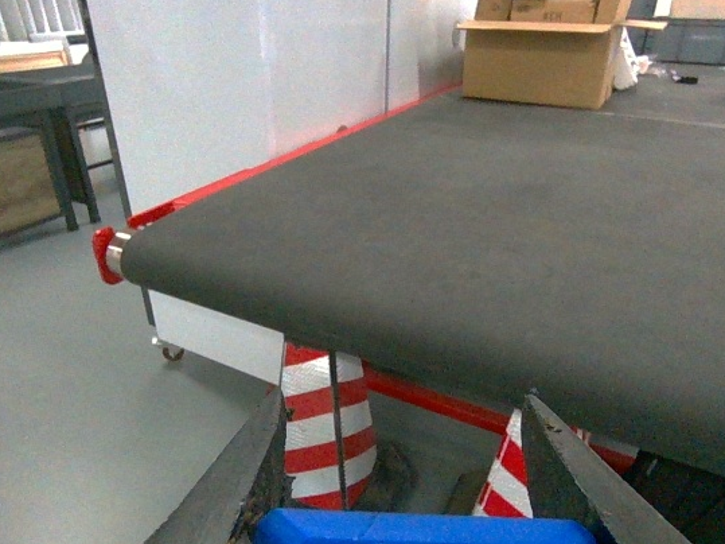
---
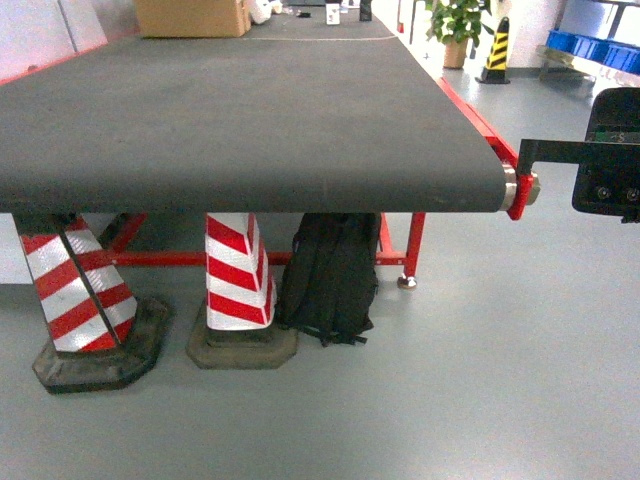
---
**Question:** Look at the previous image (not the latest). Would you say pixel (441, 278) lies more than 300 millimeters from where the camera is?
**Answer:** Yes

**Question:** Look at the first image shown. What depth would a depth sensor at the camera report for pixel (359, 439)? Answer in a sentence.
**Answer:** The camera sees pixel (359, 439) at a depth of 1156 millimeters.

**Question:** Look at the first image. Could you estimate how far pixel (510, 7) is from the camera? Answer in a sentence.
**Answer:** The distance between the lens and pixel (510, 7) is 1695 millimeters.

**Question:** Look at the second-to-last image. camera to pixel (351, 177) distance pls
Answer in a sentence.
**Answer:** The depth of pixel (351, 177) is 1058 millimeters.

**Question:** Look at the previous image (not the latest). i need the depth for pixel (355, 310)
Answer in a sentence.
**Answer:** In camera coordinates, pixel (355, 310) has a depth of 654 millimeters.

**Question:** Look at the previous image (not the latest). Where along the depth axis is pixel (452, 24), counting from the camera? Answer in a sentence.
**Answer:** The range from the camera to pixel (452, 24) is 1964 millimeters.

